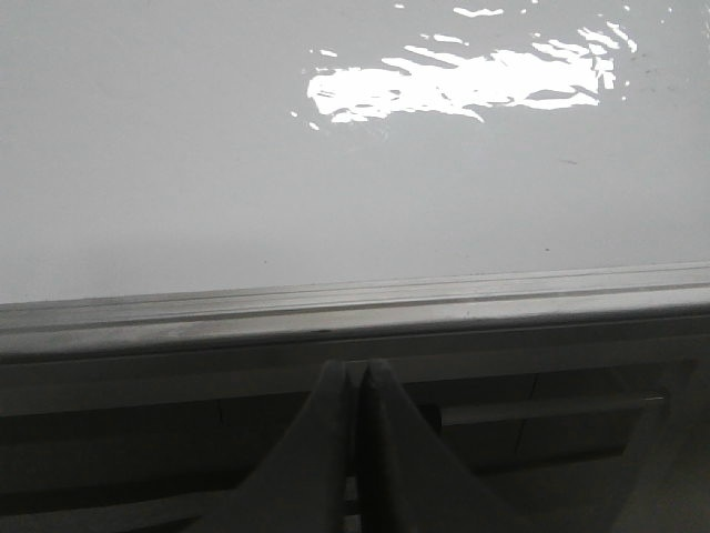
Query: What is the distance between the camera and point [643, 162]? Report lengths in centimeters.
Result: Looks like 22.6 cm.
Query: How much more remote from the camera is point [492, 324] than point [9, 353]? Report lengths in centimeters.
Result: Looks like 2.4 cm.
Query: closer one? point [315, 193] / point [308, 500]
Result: Point [308, 500] is in front.
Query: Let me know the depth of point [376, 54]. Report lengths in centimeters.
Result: The camera is 22.6 cm from point [376, 54].
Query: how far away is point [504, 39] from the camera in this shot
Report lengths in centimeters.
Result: That's 23.2 cm.
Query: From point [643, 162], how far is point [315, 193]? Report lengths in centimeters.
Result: Roughly 13.5 cm.
